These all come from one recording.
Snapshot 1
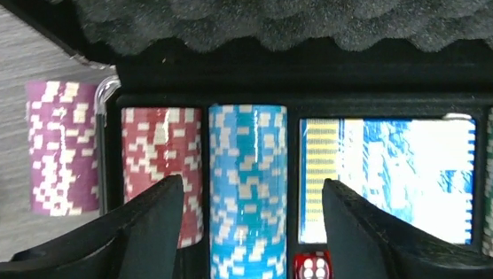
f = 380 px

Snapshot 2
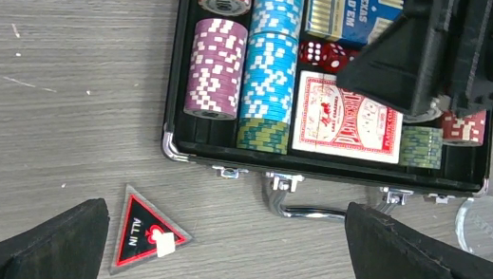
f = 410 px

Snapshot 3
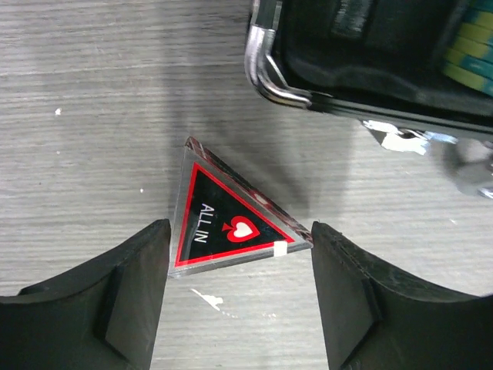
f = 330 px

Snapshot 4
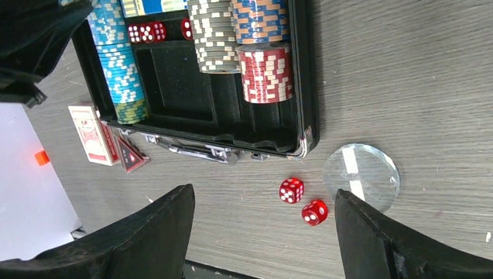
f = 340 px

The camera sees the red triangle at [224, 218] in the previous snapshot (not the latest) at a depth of 13.7 centimeters.
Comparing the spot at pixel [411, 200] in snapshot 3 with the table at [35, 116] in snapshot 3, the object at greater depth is the spot at pixel [411, 200] in snapshot 3.
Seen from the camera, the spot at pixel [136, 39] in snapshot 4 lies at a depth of 34.0 centimeters.
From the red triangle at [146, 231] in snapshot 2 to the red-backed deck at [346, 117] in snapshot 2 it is 18.6 centimeters.
